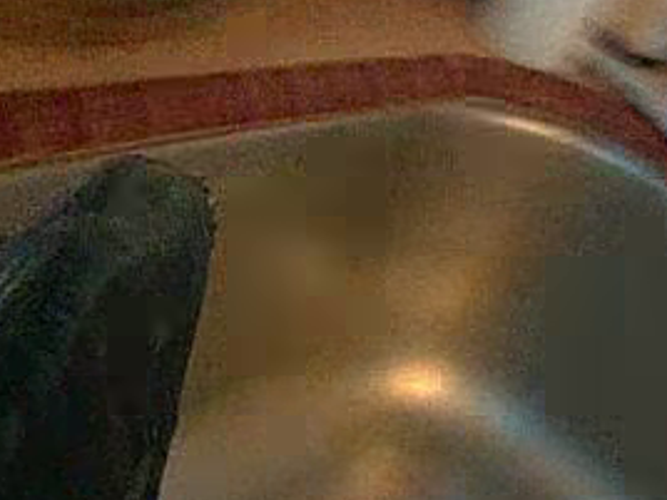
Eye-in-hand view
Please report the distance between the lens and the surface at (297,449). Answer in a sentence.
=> Seen from the camera, the surface at (297,449) lies at a depth of 395 millimeters.
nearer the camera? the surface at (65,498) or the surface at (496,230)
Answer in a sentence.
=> Of the surface at (65,498) and the surface at (496,230), the one in front from the camera's view is the surface at (65,498).
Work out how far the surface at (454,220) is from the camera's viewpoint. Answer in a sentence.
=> The surface at (454,220) appears at a camera distance of 385 millimeters.
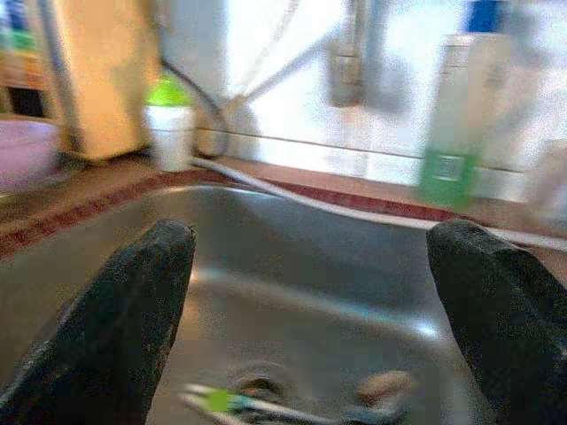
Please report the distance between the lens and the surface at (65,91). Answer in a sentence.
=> Seen from the camera, the surface at (65,91) lies at a depth of 397 millimeters.
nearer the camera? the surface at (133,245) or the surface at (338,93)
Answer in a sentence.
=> Of the surface at (133,245) and the surface at (338,93), the one in front from the camera's view is the surface at (133,245).
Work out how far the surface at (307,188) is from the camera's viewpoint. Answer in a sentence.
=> The surface at (307,188) appears at a camera distance of 428 millimeters.
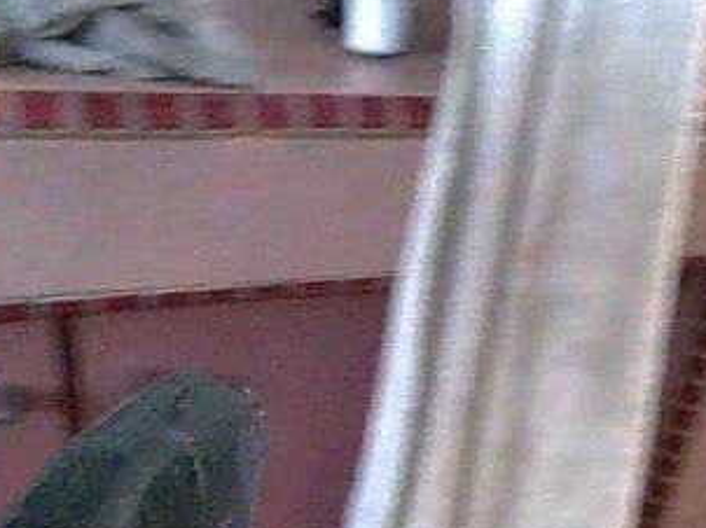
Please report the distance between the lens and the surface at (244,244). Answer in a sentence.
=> Seen from the camera, the surface at (244,244) lies at a depth of 395 millimeters.
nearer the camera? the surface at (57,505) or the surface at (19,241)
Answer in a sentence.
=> Of the surface at (57,505) and the surface at (19,241), the one in front from the camera's view is the surface at (57,505).
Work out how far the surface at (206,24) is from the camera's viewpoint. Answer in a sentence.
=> The surface at (206,24) appears at a camera distance of 435 millimeters.
